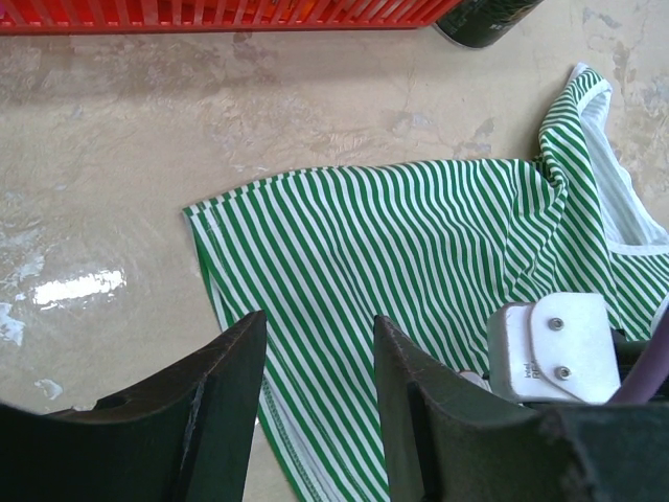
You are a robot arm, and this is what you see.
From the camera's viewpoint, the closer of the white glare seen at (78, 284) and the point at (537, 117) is the white glare seen at (78, 284).
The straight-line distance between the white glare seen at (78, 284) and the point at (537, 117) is 0.447 m.
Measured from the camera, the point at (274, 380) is 0.285 m away.
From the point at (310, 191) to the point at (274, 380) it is 0.140 m.
